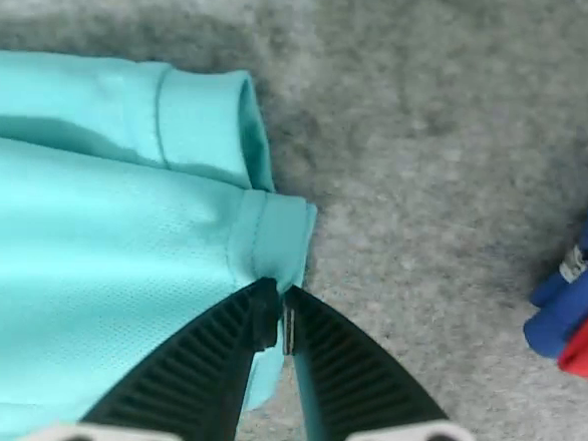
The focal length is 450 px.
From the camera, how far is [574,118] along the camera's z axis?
0.13 meters

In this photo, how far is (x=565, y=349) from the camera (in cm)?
14.0

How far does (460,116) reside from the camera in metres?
0.13

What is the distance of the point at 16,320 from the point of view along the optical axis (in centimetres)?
14.5

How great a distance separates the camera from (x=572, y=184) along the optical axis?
5.52 inches

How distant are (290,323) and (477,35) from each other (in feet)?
0.29

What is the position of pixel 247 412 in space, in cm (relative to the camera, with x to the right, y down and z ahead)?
(-2.3, 9.3, 22.1)

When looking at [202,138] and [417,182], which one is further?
[417,182]

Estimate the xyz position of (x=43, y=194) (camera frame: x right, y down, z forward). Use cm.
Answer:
(-6.6, -0.7, 12.3)

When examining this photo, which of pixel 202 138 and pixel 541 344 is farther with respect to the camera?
pixel 541 344

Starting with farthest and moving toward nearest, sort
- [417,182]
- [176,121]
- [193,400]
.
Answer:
[417,182]
[176,121]
[193,400]

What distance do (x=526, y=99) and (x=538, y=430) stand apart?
0.17m

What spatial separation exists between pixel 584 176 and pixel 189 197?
0.12m

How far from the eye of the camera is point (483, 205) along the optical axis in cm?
14.7

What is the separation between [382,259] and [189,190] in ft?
0.25

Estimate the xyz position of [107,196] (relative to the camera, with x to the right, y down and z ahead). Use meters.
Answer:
(-0.050, -0.006, 0.123)

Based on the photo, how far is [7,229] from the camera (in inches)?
5.06

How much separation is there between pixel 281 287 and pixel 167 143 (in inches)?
2.04

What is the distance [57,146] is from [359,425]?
0.335 ft

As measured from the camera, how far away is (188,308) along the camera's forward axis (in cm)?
14.0

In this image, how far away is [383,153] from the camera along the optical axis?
138mm

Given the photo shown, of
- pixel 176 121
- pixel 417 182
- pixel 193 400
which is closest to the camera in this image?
pixel 193 400

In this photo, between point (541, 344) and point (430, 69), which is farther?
point (541, 344)
